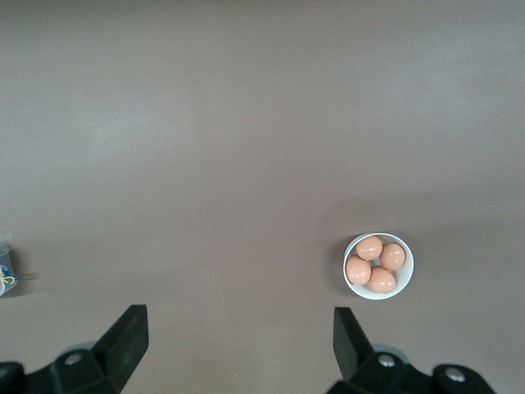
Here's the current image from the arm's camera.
### Which way is the brown egg at (358, 268) from the gripper, left or right?
Right.

### How much more forward travel do the fingers need to be level with the brown egg at (358, 268) in cm? A rough figure will do.
35 cm.

